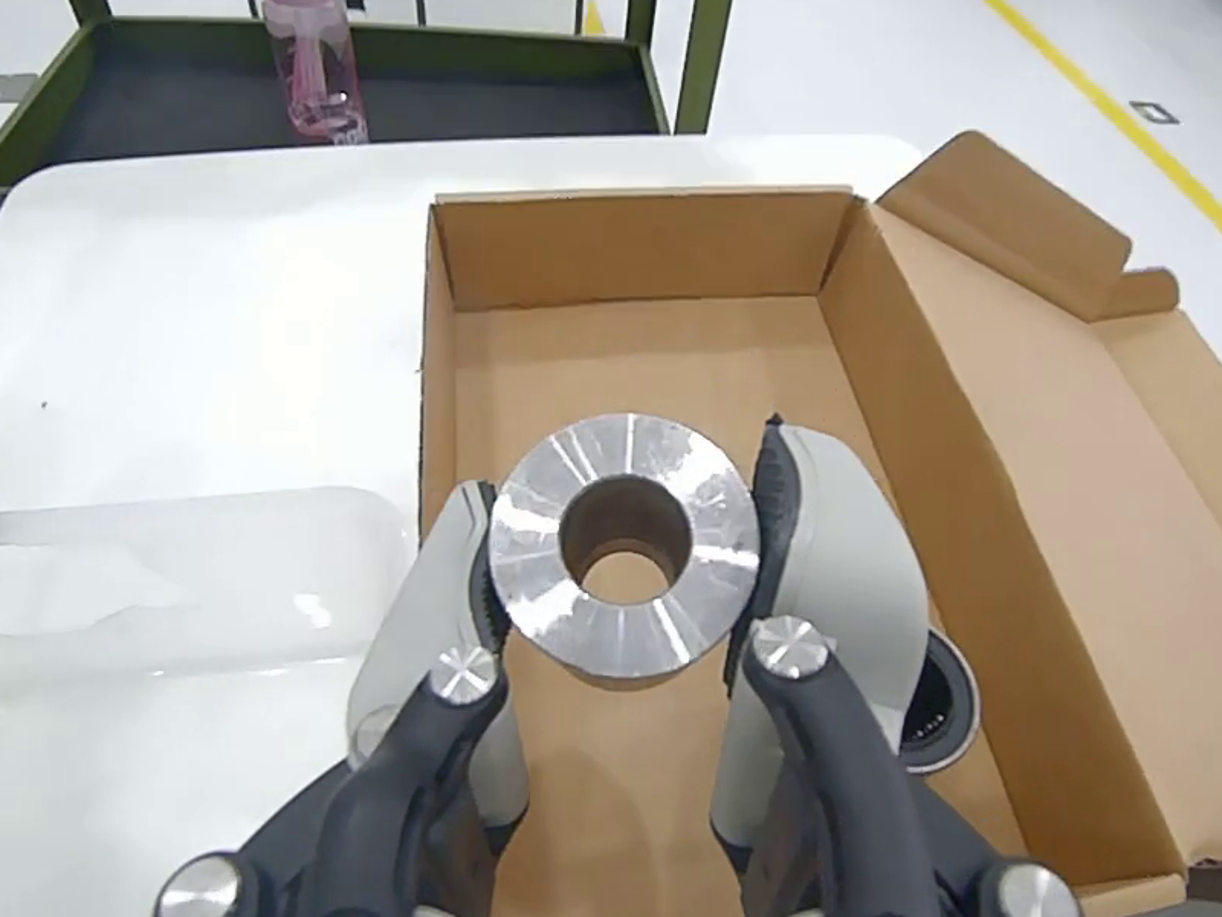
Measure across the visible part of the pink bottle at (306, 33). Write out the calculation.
Actual span: about 7.0 cm
Opposite edges: (274, 41), (347, 24)
Apparent span = sqrt((347 - 274)^2 + (41 - 24)^2) = 75 px
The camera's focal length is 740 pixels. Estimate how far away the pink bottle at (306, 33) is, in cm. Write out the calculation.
Depth = focal length * actual span / apparent span = 740 * 7.0 / 75 = 69.1 cm
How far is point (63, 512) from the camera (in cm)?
20.3
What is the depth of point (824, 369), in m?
0.389
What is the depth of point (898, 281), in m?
0.342
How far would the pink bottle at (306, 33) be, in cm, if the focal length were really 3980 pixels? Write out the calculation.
Depth = focal length * actual span / apparent span = 3980 * 7.0 / 75 = 371.5 cm
